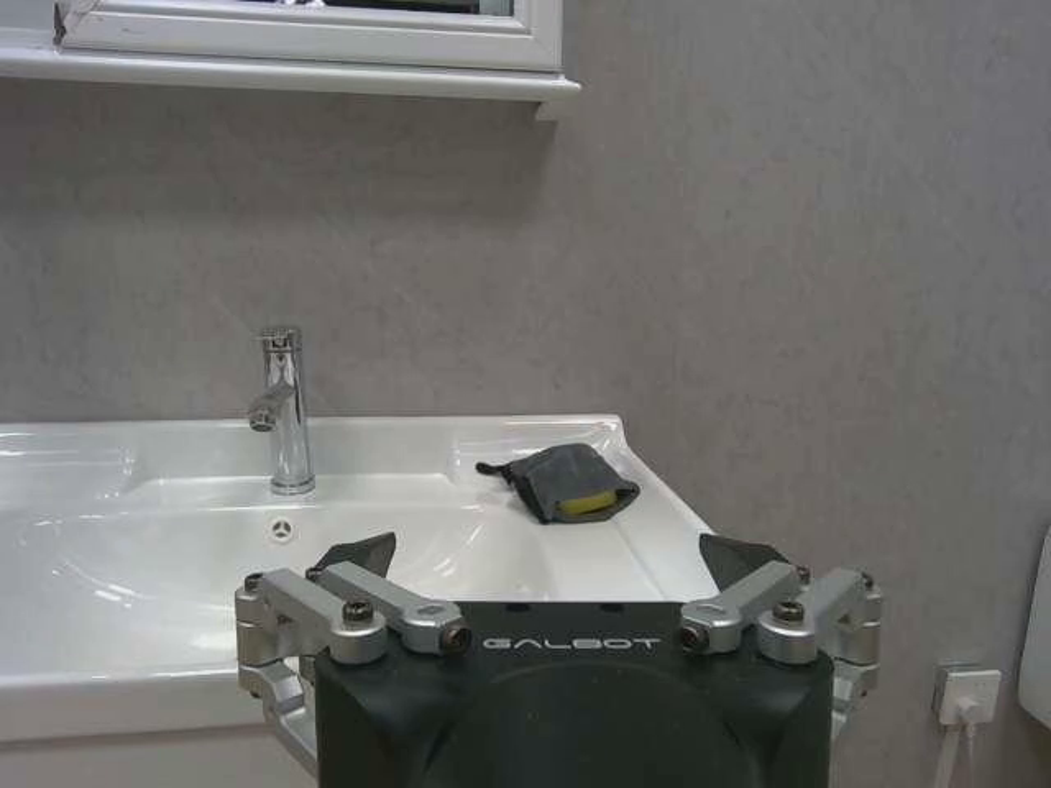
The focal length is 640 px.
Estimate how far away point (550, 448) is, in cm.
74.0
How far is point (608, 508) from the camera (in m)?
0.666
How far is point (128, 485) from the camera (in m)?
0.735
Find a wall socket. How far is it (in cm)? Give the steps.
Location: (969, 688)
Edges: (935, 695), (997, 695)
Span in the image = 997 − 935 = 62 px
Real span ≈ 9.1 cm
Distance from the camera = focal length × real span / span in the image = 640 × 9.1 / 62 = 93.9 cm
